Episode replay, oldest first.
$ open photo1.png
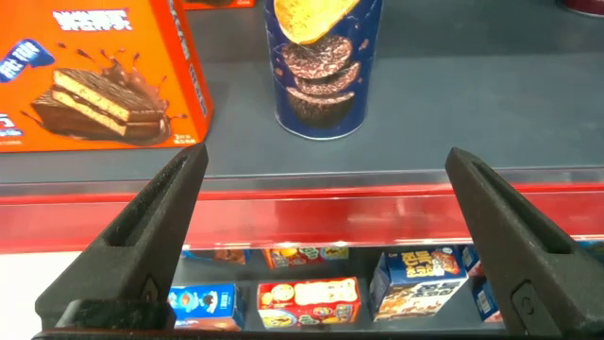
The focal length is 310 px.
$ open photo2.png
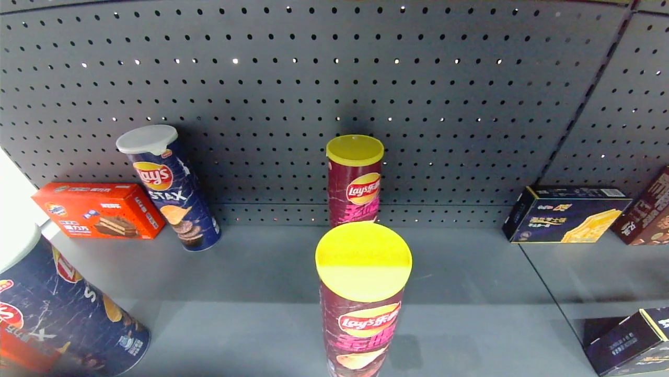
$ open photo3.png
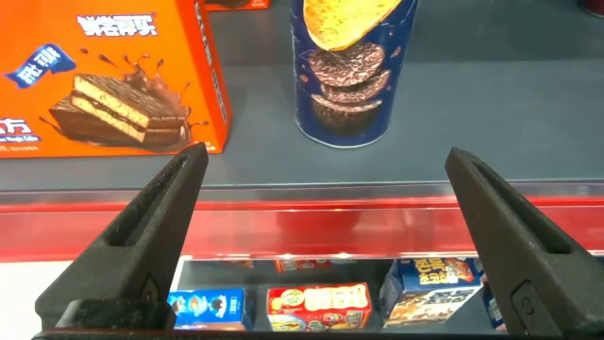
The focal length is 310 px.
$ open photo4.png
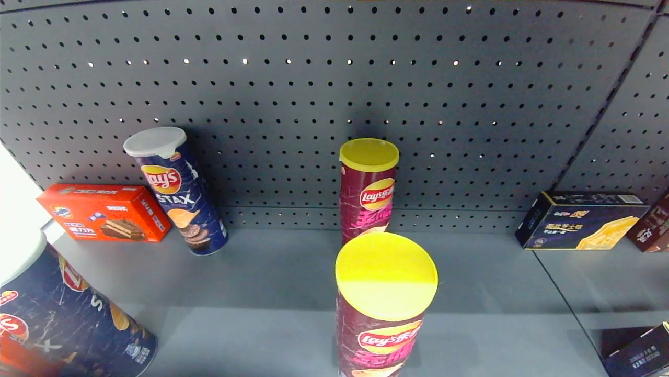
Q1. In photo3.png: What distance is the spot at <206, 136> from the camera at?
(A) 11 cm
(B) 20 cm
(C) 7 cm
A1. B

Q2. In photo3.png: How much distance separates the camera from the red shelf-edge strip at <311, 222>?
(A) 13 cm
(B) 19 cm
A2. B

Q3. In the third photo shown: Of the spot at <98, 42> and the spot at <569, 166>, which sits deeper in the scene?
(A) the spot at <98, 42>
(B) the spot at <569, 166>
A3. B

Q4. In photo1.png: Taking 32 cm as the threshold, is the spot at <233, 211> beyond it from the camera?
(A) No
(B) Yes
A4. A

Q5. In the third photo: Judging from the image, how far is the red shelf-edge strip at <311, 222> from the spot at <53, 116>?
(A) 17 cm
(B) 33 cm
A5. A

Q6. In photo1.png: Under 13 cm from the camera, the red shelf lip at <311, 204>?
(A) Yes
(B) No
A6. B

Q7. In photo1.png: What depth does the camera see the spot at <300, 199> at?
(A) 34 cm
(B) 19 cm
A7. B

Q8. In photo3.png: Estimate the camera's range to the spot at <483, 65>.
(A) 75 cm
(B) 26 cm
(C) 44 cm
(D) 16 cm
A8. B

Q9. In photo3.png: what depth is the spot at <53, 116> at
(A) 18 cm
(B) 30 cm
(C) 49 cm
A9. A

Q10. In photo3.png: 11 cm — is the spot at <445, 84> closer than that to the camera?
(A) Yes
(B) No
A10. B

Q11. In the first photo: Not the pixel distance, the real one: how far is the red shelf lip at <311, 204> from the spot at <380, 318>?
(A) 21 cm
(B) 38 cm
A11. B

